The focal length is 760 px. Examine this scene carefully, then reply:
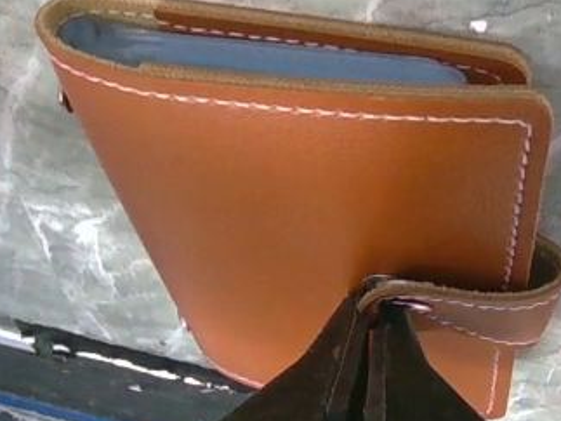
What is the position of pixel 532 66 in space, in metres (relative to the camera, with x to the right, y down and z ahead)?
(0.037, -0.021, 0.107)

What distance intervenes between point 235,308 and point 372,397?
0.236ft

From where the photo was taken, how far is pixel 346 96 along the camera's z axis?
10.8 centimetres

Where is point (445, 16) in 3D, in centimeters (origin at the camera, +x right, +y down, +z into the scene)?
(2.4, -2.8, 10.6)

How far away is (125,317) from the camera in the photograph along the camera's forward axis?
22.1cm

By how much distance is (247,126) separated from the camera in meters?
0.118

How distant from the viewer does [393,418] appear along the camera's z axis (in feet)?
0.272

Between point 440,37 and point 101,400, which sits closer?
point 440,37

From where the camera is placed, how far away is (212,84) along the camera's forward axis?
116 millimetres

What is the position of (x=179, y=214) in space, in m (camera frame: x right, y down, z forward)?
(-0.018, 0.001, 0.142)

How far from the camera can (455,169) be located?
11.0 centimetres

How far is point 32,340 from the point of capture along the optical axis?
0.252 m

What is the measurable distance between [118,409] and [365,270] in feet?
0.581

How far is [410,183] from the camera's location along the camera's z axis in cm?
11.4

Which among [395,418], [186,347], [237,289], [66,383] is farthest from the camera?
[66,383]

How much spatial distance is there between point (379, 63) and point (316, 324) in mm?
62

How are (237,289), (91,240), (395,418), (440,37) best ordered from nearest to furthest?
(395,418)
(440,37)
(237,289)
(91,240)

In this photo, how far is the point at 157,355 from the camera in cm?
24.0

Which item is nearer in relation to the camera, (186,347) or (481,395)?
(481,395)

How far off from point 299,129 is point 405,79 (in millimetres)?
18

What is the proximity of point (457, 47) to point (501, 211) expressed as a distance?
26 millimetres

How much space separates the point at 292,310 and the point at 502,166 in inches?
2.42
